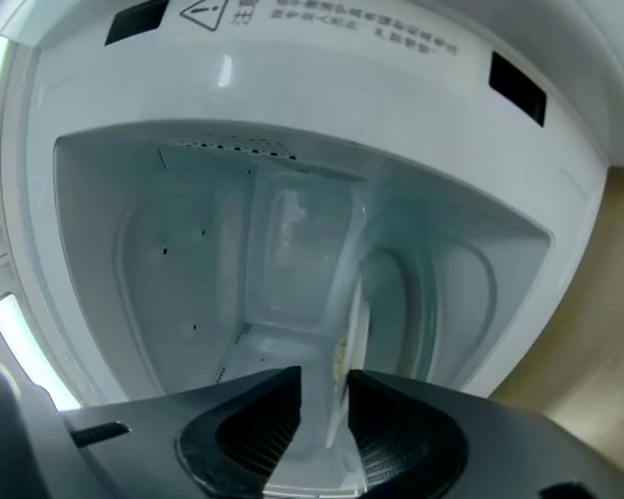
(1) Please estimate how far the spot at (319, 206) lies from the white plate located at (339, 316).
Solution: A straight line from the spot at (319, 206) to the white plate located at (339, 316) would be 18.8 centimeters long.
(2) Any idea how far the spot at (220, 354) is from the spot at (507, 298)?
Solution: The real-world distance between the spot at (220, 354) and the spot at (507, 298) is approximately 31.8 centimeters.
(3) which is nearer, the white plate located at (339, 316) or the spot at (161, 301)
Solution: Checking the white plate located at (339, 316) against the spot at (161, 301), the one with less depth is the spot at (161, 301).
(4) does the spot at (317, 409) exceed 15 centimeters in distance from the camera
Solution: Yes
(5) Depth to the spot at (319, 206), please.
Solution: The z-distance from the camera to the spot at (319, 206) is 29.7 centimeters.
(6) Based on this photo, what's the distance between the spot at (317, 409) and the spot at (161, 301)?
Solution: The spot at (161, 301) lies at a distance from the spot at (317, 409) of about 23.5 centimeters.
(7) Which is more close to camera, the spot at (280, 300) or the spot at (507, 298)?
Solution: Comparing the spot at (280, 300) and the spot at (507, 298), the smaller distance from the camera belongs to the spot at (507, 298).
